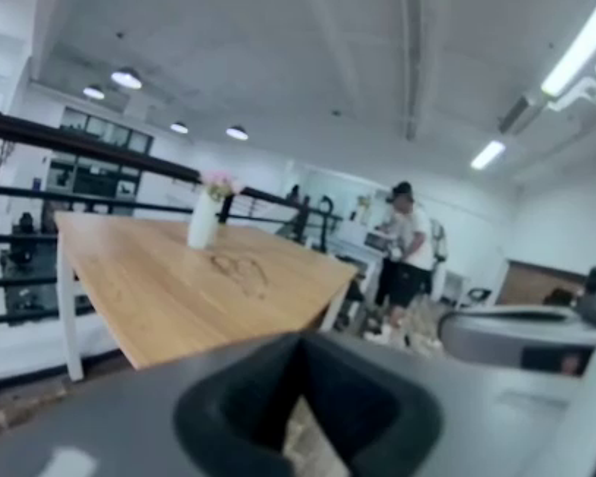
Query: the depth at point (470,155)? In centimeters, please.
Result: Seen from the camera, point (470,155) lies at a depth of 457 cm.
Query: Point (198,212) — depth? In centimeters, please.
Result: Point (198,212) has a depth from the camera of 71 cm.
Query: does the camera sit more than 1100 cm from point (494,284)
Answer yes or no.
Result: no
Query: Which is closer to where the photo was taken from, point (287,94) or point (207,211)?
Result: For point (287,94) versus point (207,211), closer to the camera is point (207,211).
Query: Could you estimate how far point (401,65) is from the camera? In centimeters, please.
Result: The distance between the camera and point (401,65) comes out to 279 cm.
